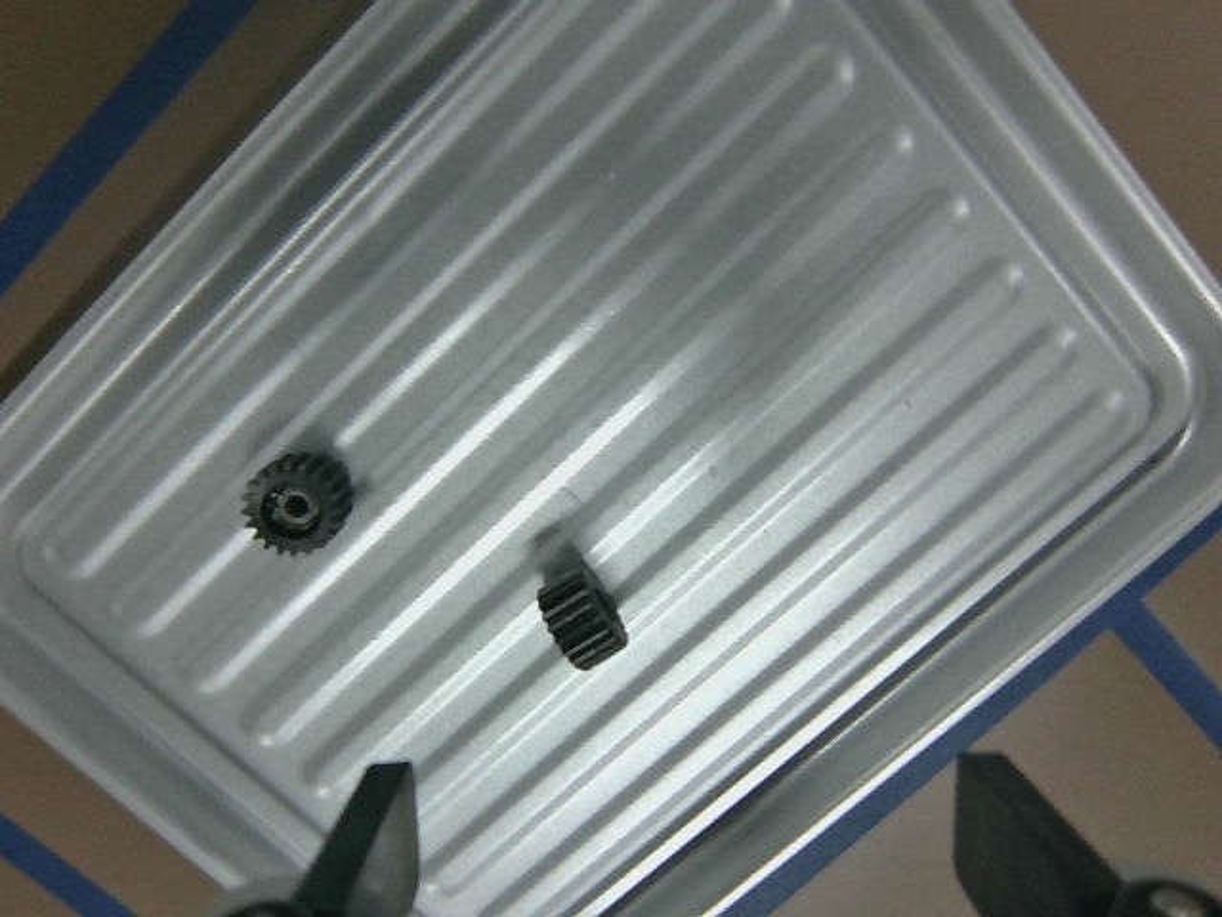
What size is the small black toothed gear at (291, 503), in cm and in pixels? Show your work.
Actual size ~ 2.2 cm
Edge pixels: (243, 503), (352, 503)
Apparent size = 352 - 243 = 109 px
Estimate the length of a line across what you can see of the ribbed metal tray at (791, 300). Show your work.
Actual size ~ 25.8 cm
Edge pixels: (129, 799), (1041, 56)
Apparent size = sqrt((1041 - 129)**2 + (799 - 56)**2) = 1176 px
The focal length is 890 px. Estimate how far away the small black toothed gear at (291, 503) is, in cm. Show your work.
Depth = focal length * actual size / apparent size = 890 * 2.2 / 109 = 18.0 cm
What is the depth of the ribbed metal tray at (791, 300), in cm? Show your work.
Depth = focal length * actual size / apparent size = 890 * 25.8 / 1176 = 19.5 cm
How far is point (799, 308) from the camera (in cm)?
19.7
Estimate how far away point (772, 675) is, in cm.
21.6
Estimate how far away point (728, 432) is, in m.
0.20
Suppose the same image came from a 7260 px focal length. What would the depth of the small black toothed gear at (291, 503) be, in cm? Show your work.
Depth = focal length * actual size / apparent size = 7260 * 2.2 / 109 = 146.5 cm
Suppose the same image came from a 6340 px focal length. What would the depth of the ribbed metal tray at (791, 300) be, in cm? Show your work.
Depth = focal length * actual size / apparent size = 6340 * 25.8 / 1176 = 139.1 cm
